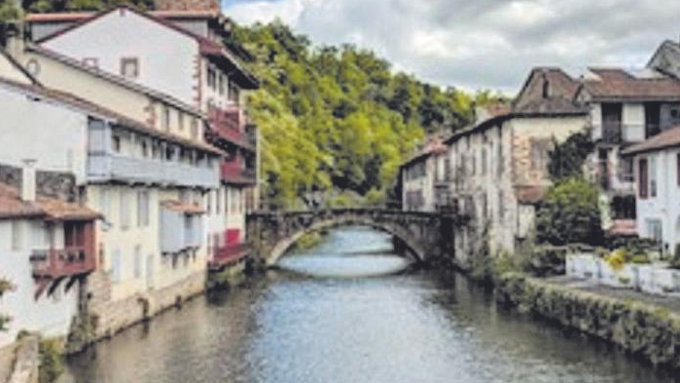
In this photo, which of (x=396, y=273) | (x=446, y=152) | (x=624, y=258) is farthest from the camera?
(x=446, y=152)

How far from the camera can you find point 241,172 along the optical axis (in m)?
59.6

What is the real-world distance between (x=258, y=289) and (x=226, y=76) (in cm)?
1536

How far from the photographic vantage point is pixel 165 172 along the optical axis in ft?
127

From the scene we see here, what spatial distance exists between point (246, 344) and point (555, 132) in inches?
1062

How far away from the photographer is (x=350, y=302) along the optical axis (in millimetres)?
44221

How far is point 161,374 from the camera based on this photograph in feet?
86.0

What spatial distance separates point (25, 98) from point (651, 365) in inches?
829

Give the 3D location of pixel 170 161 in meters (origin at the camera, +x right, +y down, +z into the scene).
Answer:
(-7.23, -1.29, 40.65)

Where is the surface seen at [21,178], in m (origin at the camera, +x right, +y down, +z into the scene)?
(-9.94, -0.40, 29.90)

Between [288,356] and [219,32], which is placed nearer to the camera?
[288,356]

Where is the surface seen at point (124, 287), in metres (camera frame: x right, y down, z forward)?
(-7.93, 3.50, 35.09)

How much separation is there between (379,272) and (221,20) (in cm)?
1891

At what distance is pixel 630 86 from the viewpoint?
52.2 meters

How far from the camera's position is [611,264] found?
1440 inches

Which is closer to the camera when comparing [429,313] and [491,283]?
[429,313]

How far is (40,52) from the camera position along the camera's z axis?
39857 mm

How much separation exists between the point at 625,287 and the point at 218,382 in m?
17.3

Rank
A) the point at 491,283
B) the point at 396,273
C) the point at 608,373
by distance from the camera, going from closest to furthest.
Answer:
the point at 608,373 < the point at 491,283 < the point at 396,273

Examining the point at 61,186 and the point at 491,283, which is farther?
the point at 491,283

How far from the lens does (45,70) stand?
40.3 m

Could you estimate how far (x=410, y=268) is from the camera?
2558 inches

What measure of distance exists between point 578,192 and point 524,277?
29.8ft
